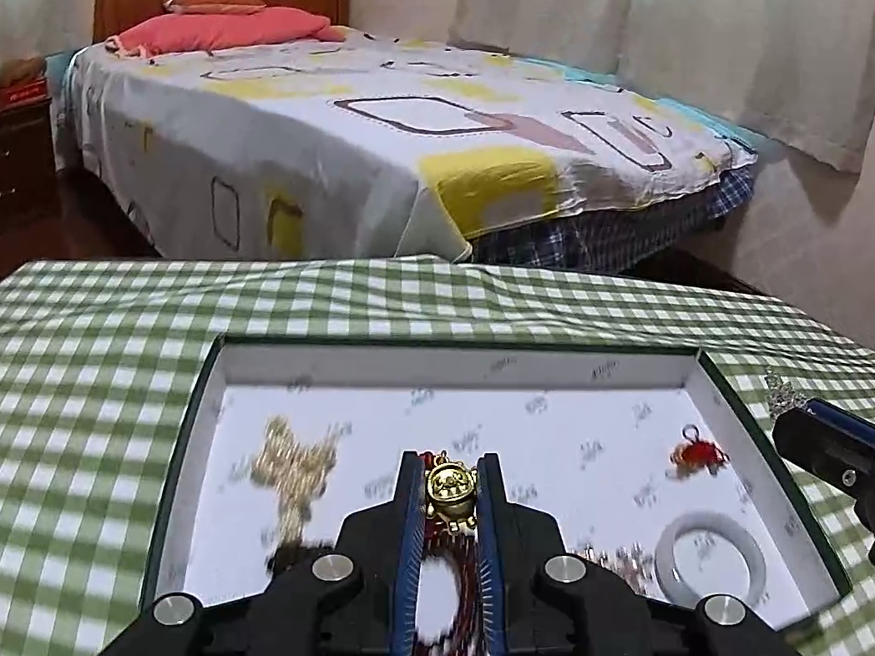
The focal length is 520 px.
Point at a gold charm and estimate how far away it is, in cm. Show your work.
Pixel: (452, 484)
Edge pixels: (450, 529), (452, 461)
Size in pixels = √((452 − 450)² + (529 − 461)²) = 68 px
True size ≈ 1.7 cm
Distance = focal length × true size / size in pixels = 520 × 1.7 / 68 = 13.0 cm
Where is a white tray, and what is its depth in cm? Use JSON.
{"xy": [583, 431], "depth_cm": 30.9}
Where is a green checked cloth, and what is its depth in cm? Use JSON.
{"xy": [77, 382], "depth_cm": 27.2}
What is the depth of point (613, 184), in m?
0.744
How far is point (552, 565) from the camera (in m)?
0.075
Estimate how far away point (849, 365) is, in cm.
45.3
